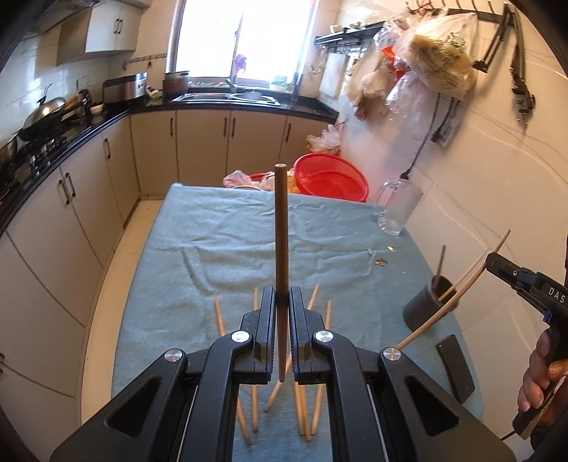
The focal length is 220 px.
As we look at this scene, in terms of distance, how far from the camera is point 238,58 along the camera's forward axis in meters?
1.170

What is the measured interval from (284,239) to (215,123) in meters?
1.414

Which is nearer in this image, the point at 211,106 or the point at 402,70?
the point at 402,70

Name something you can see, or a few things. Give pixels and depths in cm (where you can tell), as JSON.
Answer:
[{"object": "stove", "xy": [42, 149]}, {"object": "slim round wooden chopstick", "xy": [280, 249], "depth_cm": 10.8}, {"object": "black countertop", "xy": [227, 107], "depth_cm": 117.3}]

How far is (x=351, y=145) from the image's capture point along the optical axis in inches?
45.30

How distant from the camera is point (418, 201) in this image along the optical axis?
1.646 ft

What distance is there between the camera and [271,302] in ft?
0.339

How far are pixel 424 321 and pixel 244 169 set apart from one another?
1.455 metres

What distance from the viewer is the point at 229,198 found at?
21.29 inches

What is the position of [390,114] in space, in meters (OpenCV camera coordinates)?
(0.480, -0.542, 0.766)

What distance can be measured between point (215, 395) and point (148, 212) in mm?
1746

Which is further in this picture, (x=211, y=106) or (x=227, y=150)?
(x=227, y=150)

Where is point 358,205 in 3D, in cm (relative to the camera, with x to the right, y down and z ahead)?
(23.7, -9.7, 64.8)

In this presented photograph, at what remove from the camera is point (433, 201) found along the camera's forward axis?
612mm

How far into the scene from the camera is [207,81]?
1.473 m

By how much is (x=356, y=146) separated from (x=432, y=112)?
0.585 metres

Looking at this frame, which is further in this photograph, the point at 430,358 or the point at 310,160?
the point at 310,160

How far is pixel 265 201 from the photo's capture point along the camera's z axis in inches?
22.08
